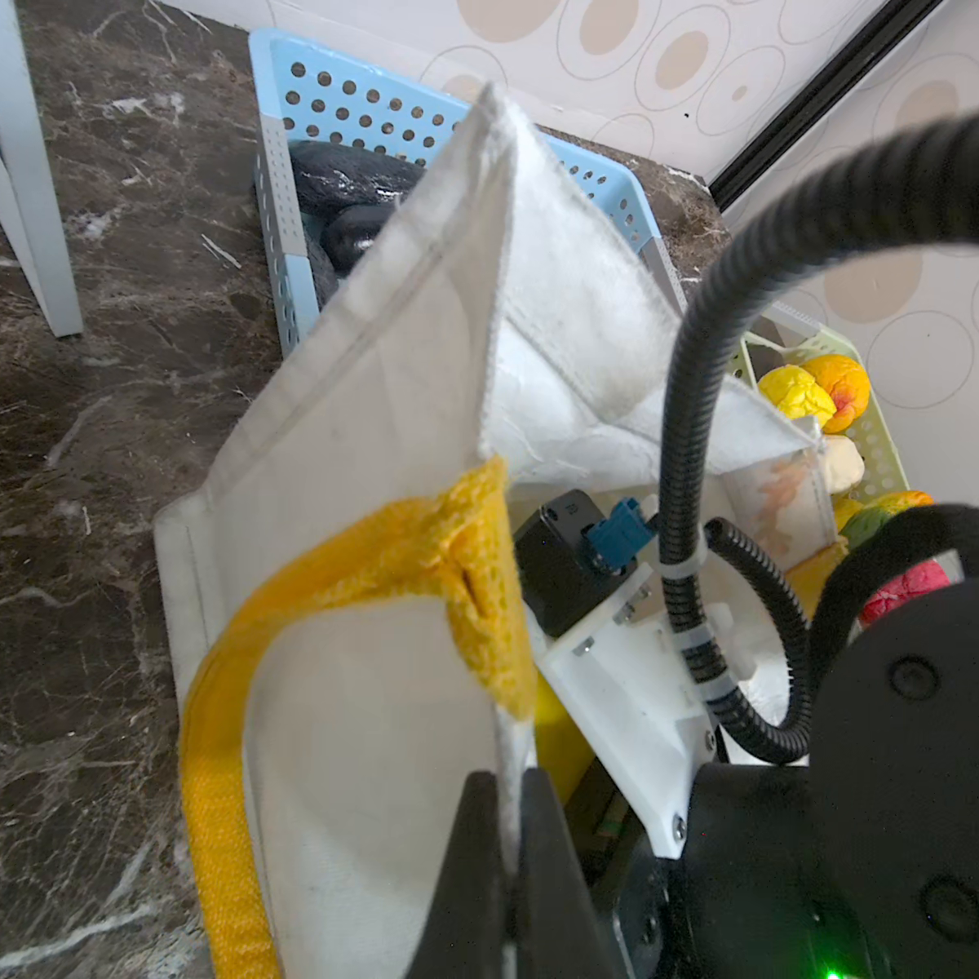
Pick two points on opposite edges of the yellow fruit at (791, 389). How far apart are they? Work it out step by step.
Real span ≈ 6.1 cm
Edges: (773, 370), (825, 423)
Span in pixels = √((825 − 773)² + (423 − 370)²) = 74 px
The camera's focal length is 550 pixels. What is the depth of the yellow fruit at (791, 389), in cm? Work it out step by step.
Distance = focal length × real span / span in pixels = 550 × 6.1 / 74 = 45.3 cm
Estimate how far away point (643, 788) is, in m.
0.141
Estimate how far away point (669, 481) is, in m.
0.095
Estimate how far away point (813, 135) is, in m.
0.697
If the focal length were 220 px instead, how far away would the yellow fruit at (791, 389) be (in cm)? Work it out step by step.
Distance = focal length × real span / span in pixels = 220 × 6.1 / 74 = 18.1 cm
